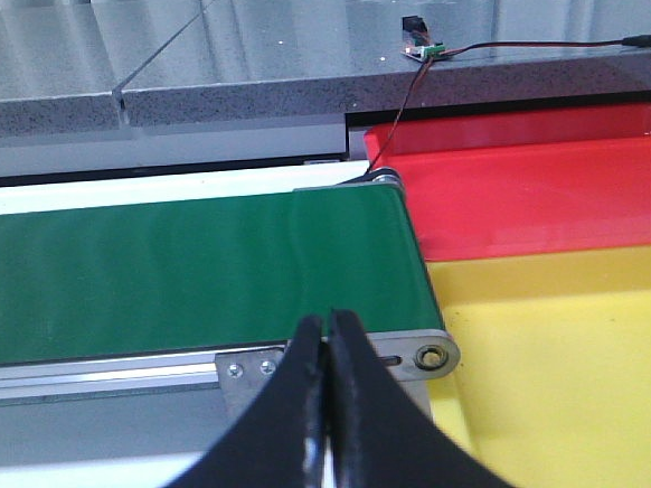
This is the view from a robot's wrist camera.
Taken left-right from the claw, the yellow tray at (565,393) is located 0.128 meters to the right.
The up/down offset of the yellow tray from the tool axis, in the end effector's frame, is 0.131 meters down.
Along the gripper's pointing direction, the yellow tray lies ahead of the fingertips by 0.152 meters.
